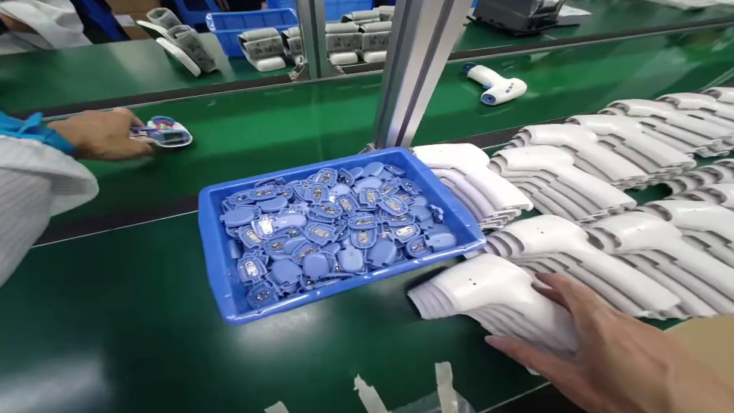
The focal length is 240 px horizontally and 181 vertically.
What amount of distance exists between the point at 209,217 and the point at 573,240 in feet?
1.165

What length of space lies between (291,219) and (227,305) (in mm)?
111

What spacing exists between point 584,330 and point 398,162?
26.0 cm

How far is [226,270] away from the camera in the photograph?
0.626ft

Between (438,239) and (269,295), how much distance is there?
176mm

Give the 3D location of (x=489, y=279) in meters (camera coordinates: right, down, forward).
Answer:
(0.105, 0.086, 0.211)

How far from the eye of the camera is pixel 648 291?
0.733 ft

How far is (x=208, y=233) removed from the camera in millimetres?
204

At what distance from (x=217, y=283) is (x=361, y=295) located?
0.775 ft

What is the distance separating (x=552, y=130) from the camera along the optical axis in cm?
35.2

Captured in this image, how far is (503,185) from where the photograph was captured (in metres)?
0.279

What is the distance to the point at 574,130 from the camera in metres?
0.352

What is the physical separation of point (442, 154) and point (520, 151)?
9.7 centimetres

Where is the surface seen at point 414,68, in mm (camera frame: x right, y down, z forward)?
(39, -157, 215)

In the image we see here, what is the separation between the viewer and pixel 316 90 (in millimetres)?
547

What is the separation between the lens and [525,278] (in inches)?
8.84

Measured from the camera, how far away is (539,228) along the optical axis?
247mm

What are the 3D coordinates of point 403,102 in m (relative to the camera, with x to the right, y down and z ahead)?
(0.035, -0.138, 0.249)
